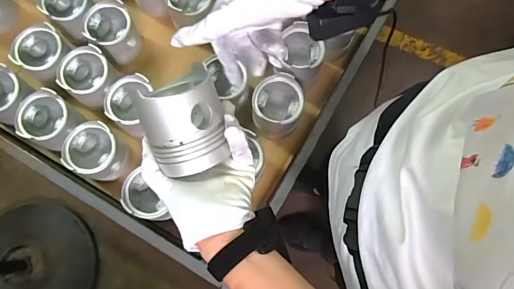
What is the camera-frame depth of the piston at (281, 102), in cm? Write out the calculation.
Edge pixels: (277, 72), (277, 139)
Physical size across the view ≈ 11.5 cm
Size in pixels = 139 - 72 = 67 px
Focal length ≈ 380 px
Depth = focal length * physical size / size in pixels = 380 * 11.5 / 67 = 65.2 cm
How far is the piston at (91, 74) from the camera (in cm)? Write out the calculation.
Edge pixels: (64, 57), (108, 91)
Physical size across the view ≈ 9.8 cm
Size in pixels = sqrt((108 - 64)^2 + (91 - 57)^2) = 56 px
Depth = focal length * physical size / size in pixels = 380 * 9.8 / 56 = 66.5 cm
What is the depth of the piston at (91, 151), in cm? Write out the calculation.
Edge pixels: (60, 154), (130, 154)
Physical size across the view ≈ 11.8 cm
Size in pixels = 130 - 60 = 70 px
Depth = focal length * physical size / size in pixels = 380 * 11.8 / 70 = 64.1 cm
